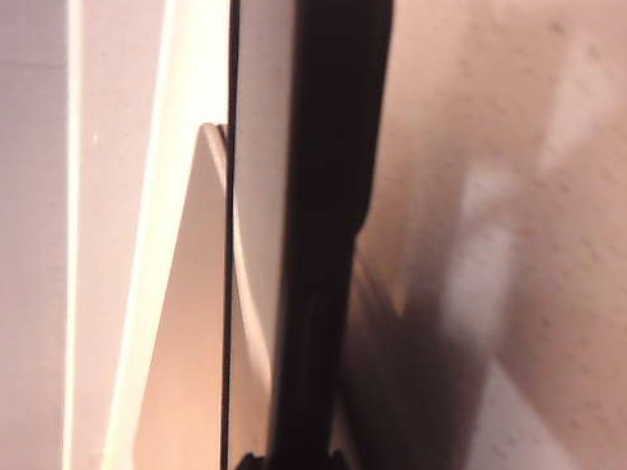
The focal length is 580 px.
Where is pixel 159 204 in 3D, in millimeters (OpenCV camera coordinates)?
(-92, -18, 359)

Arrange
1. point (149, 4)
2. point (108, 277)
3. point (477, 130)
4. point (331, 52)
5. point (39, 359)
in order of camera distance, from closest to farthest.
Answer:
point (331, 52), point (477, 130), point (149, 4), point (108, 277), point (39, 359)

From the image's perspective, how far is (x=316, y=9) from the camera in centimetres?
6.7

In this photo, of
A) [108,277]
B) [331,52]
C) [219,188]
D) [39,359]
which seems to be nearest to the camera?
[331,52]

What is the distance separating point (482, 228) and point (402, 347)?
33 millimetres

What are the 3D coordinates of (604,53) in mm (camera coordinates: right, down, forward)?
(39, -24, 78)

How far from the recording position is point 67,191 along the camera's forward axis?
466 millimetres

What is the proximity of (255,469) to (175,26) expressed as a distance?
0.25m

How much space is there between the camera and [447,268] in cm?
10.5

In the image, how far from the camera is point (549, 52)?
8.5 cm

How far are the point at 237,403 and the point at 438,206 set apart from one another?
0.10 m

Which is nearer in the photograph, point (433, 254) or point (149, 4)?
point (433, 254)

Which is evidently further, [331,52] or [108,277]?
[108,277]

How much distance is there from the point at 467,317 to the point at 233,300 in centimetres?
9.3

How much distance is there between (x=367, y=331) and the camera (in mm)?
127

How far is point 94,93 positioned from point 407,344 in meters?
0.35

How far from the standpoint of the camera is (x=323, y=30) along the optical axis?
67 mm

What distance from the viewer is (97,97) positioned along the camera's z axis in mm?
407

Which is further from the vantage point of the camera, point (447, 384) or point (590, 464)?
point (447, 384)

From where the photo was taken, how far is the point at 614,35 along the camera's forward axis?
3.00 inches

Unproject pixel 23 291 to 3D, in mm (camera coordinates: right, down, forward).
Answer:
(-261, 52, 549)

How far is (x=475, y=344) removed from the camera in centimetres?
9.8
